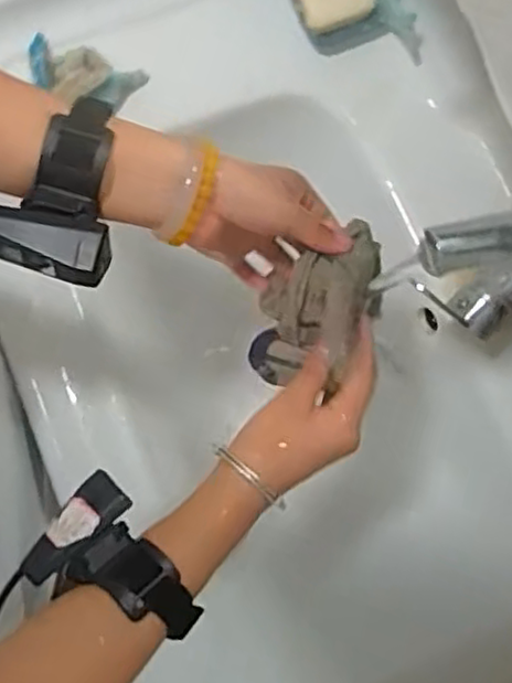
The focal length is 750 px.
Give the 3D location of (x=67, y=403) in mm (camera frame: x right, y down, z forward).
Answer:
(-149, 48, 589)

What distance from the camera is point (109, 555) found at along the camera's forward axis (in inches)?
16.88

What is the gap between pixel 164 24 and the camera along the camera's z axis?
648mm

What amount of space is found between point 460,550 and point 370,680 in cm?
13.3

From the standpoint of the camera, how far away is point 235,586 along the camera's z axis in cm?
65.6

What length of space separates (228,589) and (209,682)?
7.8cm

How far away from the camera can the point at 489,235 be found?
0.41 metres

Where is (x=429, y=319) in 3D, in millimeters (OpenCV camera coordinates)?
(154, -21, 672)

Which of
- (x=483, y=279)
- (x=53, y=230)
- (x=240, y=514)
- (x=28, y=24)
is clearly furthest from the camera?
(x=28, y=24)

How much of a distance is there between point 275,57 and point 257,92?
0.111 feet

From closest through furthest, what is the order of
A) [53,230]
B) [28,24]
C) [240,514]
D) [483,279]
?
[53,230], [240,514], [483,279], [28,24]

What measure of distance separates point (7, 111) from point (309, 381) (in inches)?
9.33

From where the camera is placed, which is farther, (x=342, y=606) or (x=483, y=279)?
(x=342, y=606)

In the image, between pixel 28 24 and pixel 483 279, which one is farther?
pixel 28 24

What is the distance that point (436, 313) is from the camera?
0.67 meters

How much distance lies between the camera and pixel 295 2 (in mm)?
651

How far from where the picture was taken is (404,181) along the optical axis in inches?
26.18

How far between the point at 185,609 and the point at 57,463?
0.20 m

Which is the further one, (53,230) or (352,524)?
(352,524)

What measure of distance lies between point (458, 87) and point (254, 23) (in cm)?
18.9

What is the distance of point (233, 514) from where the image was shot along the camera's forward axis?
1.520ft

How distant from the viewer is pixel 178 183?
423mm

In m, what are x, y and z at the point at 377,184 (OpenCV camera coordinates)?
(0.109, -0.142, 0.670)
